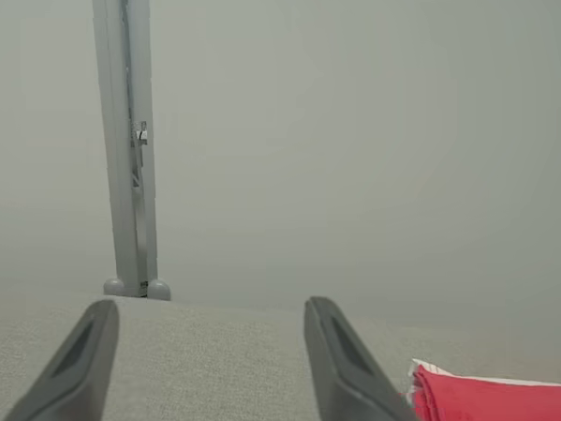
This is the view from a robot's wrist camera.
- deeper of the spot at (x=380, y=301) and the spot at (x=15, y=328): The spot at (x=380, y=301).
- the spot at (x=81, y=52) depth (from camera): 25 inches.
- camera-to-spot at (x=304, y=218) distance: 28 inches.
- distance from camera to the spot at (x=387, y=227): 28 inches.
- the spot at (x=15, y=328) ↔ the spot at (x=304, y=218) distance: 17 inches.
